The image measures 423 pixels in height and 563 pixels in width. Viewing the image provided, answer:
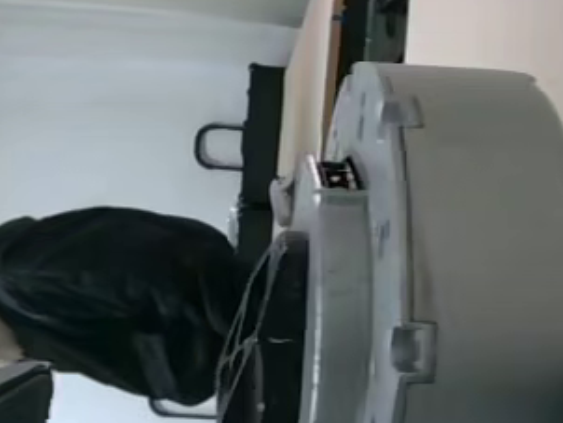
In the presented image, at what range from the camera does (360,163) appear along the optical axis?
11.1 cm

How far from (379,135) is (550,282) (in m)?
0.029

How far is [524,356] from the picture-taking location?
0.283 ft

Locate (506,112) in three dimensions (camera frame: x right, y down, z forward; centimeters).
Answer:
(2.9, -1.3, 10.2)

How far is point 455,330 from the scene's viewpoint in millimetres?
86

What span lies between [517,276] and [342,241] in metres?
0.024

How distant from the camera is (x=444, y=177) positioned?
0.307 feet

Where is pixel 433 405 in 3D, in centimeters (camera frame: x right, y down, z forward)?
(1.8, 2.3, 8.5)

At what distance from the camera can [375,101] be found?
0.345ft

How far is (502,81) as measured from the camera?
109 mm

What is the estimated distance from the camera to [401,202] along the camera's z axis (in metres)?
0.092

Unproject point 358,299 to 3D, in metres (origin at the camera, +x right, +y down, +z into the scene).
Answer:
(0.010, 0.012, 0.098)

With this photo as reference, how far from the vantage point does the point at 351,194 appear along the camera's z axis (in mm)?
106

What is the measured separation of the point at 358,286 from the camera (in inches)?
3.87
